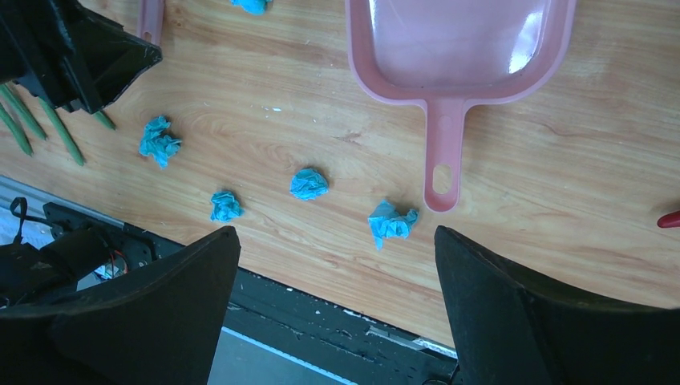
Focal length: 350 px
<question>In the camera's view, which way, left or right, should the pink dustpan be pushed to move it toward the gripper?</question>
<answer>left</answer>
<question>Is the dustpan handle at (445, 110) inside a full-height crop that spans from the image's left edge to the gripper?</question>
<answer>no</answer>
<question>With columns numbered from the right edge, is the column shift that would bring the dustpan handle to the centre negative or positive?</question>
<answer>positive</answer>
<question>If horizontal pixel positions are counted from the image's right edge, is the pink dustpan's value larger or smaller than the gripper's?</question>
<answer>smaller</answer>
